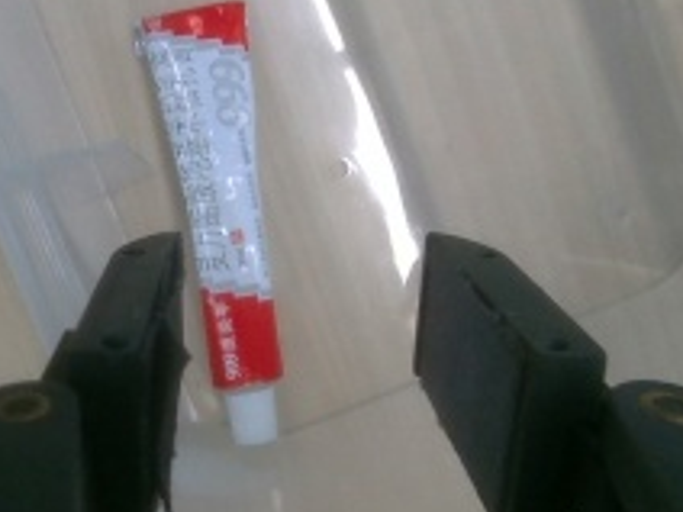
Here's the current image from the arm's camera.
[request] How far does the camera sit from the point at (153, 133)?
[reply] 207 millimetres
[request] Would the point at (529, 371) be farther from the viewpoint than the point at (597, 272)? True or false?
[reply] false
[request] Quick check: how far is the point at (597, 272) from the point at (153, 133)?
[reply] 148 millimetres
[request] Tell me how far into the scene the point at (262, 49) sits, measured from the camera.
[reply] 211 millimetres
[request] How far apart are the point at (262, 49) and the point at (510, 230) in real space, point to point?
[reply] 96 millimetres
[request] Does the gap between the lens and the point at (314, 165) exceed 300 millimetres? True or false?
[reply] false
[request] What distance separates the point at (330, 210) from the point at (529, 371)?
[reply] 147 millimetres
